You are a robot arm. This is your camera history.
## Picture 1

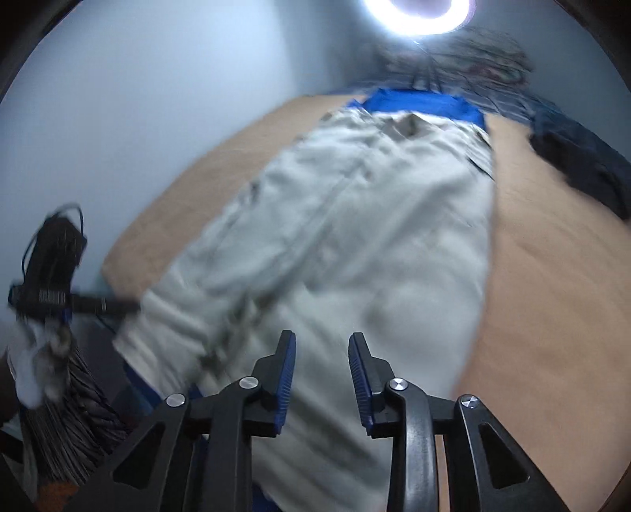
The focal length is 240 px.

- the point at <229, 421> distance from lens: 0.06 metres.
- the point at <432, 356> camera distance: 0.14 metres.
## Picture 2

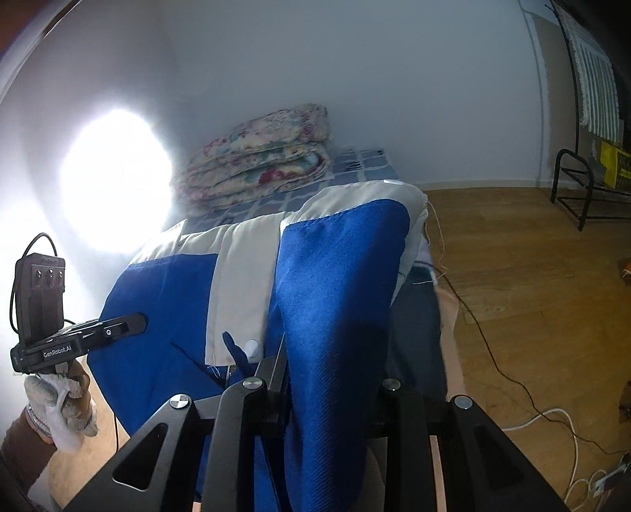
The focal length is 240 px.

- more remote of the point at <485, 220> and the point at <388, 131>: The point at <388, 131>.
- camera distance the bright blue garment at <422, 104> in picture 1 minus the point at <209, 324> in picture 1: 0.21 metres.
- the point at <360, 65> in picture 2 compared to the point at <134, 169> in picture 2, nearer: The point at <134, 169> in picture 2.
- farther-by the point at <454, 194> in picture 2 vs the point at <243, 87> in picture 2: 0.23 metres.
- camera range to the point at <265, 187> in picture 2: 0.93 metres.
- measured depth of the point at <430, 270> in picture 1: 0.18 metres.
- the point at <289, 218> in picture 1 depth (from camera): 0.25 metres.
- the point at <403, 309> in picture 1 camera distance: 0.16 metres.
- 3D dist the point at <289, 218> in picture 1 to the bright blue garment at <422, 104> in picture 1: 0.44 metres.
